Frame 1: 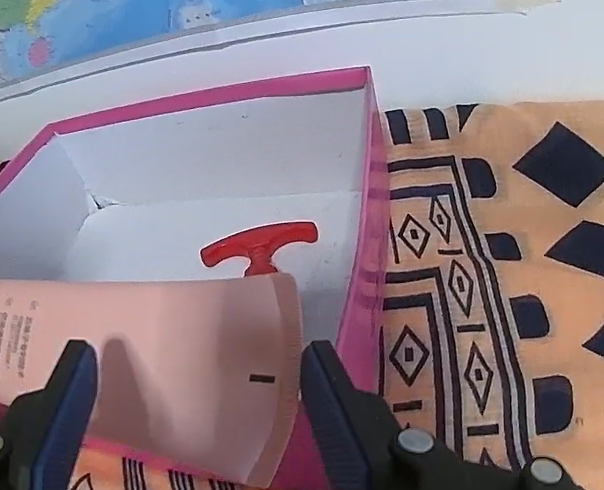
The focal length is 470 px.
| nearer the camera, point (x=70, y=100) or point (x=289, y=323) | point (x=289, y=323) |
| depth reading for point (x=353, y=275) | 17 cm |
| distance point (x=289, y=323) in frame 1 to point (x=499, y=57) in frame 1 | 30 cm |
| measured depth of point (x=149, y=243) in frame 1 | 38 cm |
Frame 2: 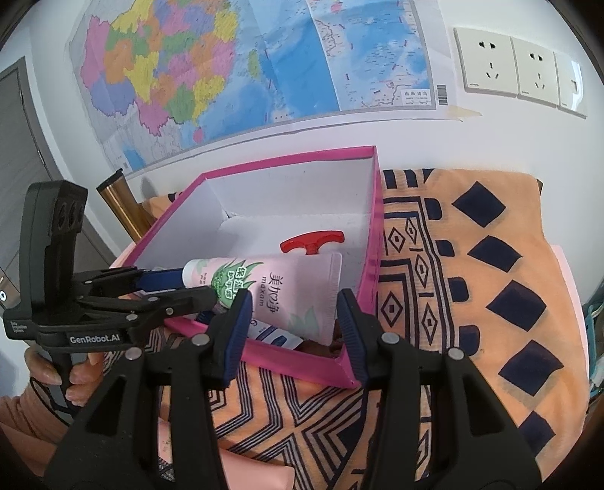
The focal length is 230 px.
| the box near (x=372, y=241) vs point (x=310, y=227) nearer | the box near (x=372, y=241) |
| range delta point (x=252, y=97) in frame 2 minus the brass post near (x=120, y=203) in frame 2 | -15 cm |
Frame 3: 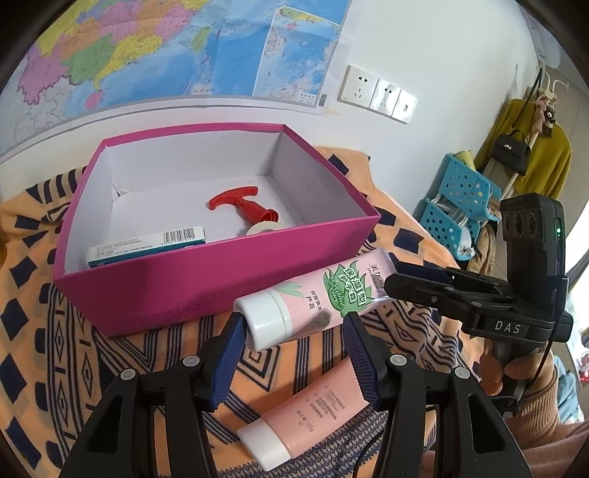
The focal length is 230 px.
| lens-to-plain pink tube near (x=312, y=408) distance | 15 cm |
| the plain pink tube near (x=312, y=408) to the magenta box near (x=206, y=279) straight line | 13 cm |
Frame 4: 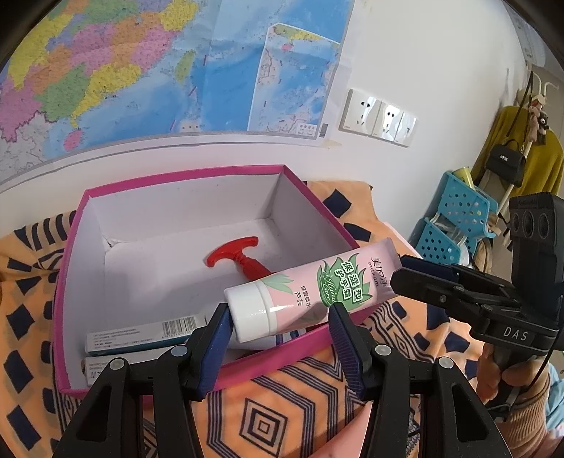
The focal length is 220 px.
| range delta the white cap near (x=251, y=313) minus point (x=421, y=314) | -19 cm |
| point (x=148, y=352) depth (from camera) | 14 cm |
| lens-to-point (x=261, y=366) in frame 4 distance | 15 cm |
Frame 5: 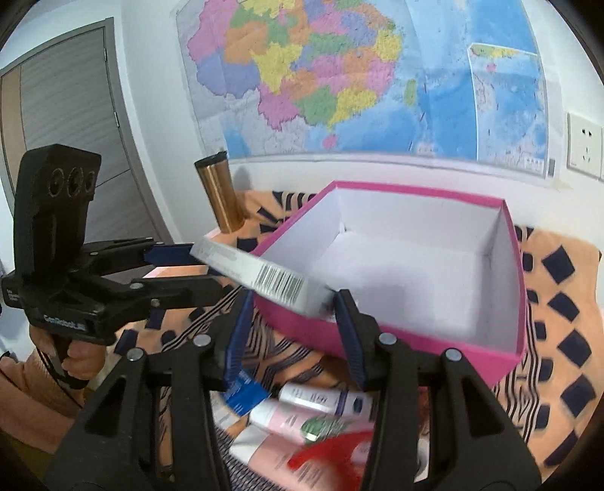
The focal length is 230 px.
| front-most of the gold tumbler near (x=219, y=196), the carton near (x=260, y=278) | the carton |
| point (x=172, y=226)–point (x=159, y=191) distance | 25 cm |
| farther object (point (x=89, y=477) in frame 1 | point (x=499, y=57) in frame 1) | point (x=499, y=57) in frame 1 |
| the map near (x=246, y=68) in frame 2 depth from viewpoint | 27 cm |
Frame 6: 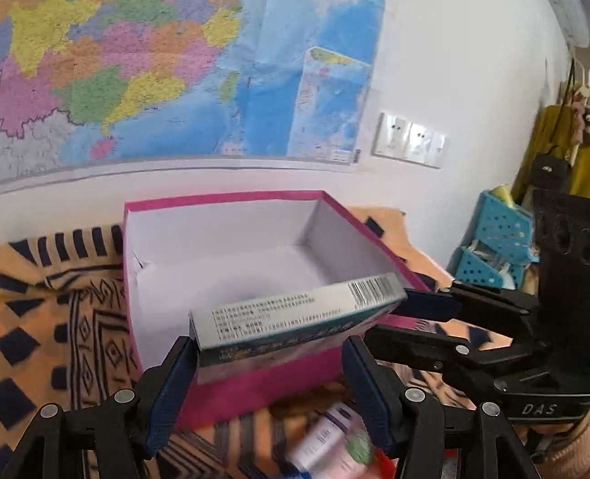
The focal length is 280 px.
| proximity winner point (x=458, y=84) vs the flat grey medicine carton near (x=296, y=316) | the flat grey medicine carton near (x=296, y=316) |
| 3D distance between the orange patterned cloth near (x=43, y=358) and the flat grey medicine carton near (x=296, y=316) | 30 cm |
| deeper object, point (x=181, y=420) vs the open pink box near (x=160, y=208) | the open pink box near (x=160, y=208) |
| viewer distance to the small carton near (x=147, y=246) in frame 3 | 16 cm |
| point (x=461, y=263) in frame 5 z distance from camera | 29 cm |
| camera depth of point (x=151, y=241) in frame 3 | 17 cm |
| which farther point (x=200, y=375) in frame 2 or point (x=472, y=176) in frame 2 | point (x=472, y=176) in frame 2 |
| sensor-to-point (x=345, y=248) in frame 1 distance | 33 cm |
